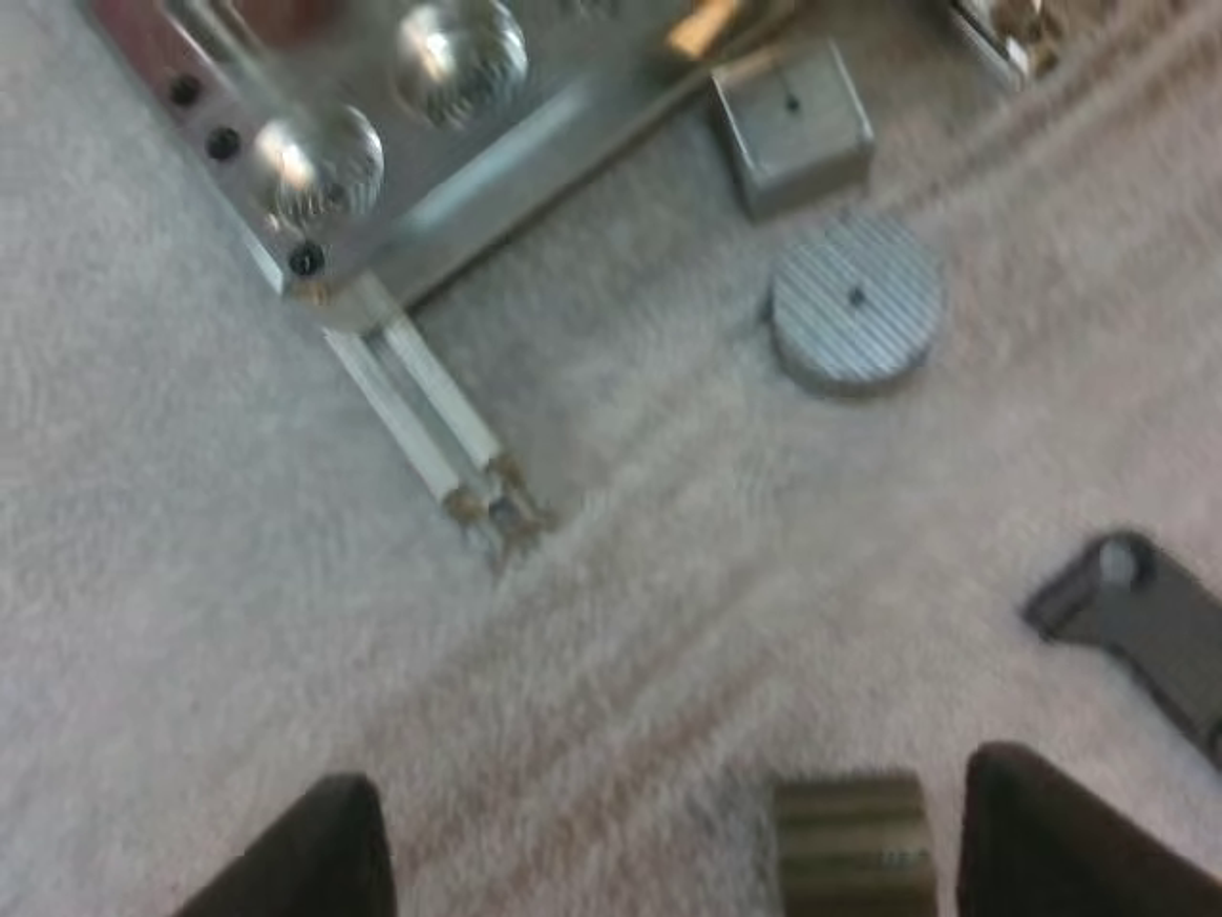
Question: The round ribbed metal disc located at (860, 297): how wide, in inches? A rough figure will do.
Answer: Looks like 2 inches.

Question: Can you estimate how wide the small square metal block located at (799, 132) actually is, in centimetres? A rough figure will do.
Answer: 4 centimetres

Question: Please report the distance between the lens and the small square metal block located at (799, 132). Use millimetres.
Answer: It's 355 millimetres away.

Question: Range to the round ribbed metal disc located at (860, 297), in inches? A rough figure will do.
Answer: It's about 14 inches away.

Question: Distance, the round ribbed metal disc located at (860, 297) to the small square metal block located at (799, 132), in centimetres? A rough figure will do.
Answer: Estimated: 5 centimetres.

